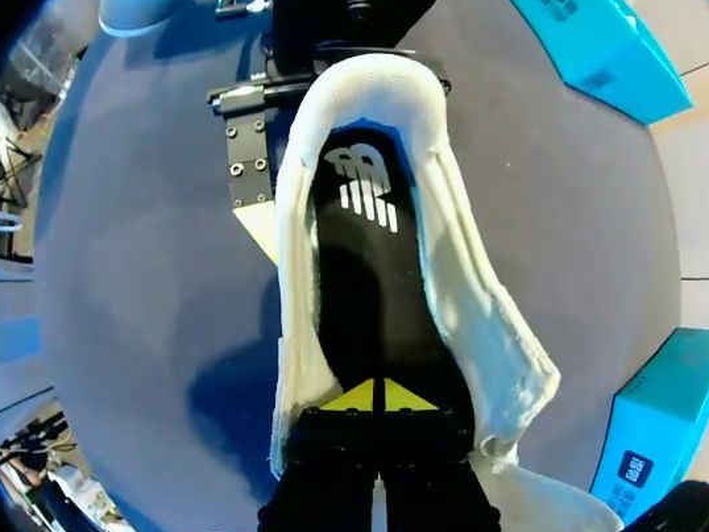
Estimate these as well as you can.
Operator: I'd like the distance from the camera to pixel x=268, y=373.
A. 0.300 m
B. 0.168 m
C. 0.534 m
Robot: B. 0.168 m
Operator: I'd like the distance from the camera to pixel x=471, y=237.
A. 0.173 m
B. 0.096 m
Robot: B. 0.096 m
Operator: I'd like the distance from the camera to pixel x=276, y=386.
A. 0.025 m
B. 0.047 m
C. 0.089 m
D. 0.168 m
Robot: D. 0.168 m
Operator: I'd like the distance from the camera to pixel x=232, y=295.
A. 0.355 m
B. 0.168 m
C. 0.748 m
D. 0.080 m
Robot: B. 0.168 m
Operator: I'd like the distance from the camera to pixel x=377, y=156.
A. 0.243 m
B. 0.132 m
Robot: B. 0.132 m
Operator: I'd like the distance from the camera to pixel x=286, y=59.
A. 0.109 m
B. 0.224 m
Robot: A. 0.109 m
